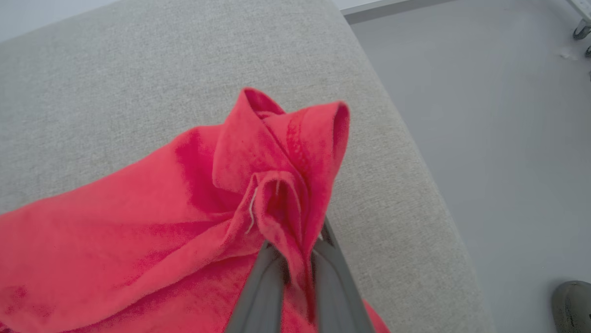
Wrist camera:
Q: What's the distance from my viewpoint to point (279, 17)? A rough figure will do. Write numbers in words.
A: Twenty-six centimetres.
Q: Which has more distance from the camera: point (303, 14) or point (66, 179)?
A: Point (303, 14).
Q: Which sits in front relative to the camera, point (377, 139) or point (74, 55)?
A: Point (377, 139).
